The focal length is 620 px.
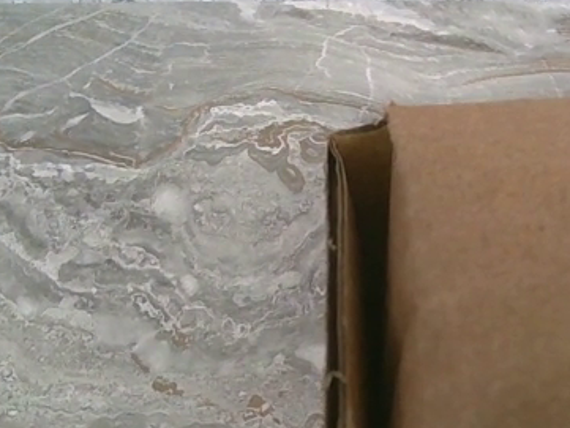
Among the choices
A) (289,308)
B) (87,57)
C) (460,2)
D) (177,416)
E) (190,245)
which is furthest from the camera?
(460,2)

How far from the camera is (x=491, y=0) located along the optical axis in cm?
39.6

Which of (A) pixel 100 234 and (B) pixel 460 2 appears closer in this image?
(A) pixel 100 234

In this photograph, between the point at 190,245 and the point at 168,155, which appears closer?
the point at 190,245

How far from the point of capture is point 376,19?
1.260ft

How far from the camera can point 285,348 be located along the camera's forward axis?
238 millimetres

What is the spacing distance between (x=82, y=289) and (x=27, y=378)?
0.04 metres

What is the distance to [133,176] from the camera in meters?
0.30

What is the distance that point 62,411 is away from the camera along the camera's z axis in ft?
0.74

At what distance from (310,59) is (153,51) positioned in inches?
3.43

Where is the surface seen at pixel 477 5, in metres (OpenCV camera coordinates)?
(0.123, -0.134, 0.392)

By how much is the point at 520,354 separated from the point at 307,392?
167 mm

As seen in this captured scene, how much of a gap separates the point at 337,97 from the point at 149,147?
3.93 inches

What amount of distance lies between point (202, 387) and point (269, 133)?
139mm

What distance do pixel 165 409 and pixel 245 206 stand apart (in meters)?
0.10

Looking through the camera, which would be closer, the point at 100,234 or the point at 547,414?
the point at 547,414

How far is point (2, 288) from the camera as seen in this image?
26.4 centimetres

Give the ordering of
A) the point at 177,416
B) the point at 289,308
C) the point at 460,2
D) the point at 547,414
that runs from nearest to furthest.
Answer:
the point at 547,414 → the point at 177,416 → the point at 289,308 → the point at 460,2

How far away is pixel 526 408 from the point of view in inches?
2.44

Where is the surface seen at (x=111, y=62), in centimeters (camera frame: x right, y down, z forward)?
(-9.3, -8.2, 36.1)

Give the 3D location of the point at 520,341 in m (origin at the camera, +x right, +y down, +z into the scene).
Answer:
(0.027, 0.015, 0.069)

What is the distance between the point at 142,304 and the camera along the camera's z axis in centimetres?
25.5

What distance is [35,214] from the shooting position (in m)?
0.29
